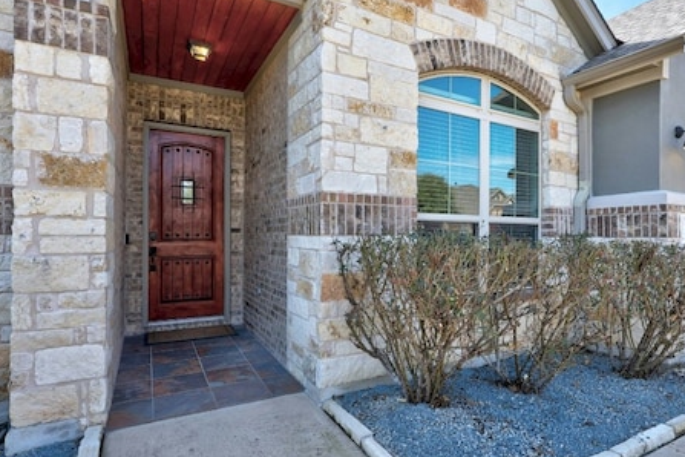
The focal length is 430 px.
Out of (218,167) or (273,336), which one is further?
(218,167)

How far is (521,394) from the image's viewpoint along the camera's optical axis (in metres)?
3.33

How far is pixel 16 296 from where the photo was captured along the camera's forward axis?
2.85 m

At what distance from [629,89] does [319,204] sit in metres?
3.89

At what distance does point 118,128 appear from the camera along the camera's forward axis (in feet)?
13.0

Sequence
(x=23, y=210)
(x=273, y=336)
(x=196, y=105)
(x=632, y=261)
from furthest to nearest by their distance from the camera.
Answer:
(x=196, y=105) → (x=273, y=336) → (x=632, y=261) → (x=23, y=210)

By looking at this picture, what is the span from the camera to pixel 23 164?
287 cm

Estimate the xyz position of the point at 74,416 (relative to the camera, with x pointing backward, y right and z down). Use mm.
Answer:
(-2966, -1745, 1237)

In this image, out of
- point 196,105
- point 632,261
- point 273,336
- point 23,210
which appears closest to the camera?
point 23,210

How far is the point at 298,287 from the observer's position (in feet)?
12.6

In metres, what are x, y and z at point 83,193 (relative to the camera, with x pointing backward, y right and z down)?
(-2.99, -1.69, -0.22)

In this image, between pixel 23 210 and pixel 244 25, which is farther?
pixel 244 25

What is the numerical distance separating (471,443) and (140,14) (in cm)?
446

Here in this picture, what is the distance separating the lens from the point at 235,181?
5967 mm

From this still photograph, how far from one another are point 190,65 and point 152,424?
12.6 feet

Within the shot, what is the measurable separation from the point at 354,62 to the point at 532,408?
10.2ft

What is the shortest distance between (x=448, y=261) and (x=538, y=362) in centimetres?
144

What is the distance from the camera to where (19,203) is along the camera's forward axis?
287 centimetres

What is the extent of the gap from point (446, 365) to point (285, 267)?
1.79 metres

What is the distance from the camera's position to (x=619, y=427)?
2794 mm

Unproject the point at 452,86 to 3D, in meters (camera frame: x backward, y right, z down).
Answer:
(-4.28, 1.14, -1.45)

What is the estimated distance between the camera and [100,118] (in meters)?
3.04
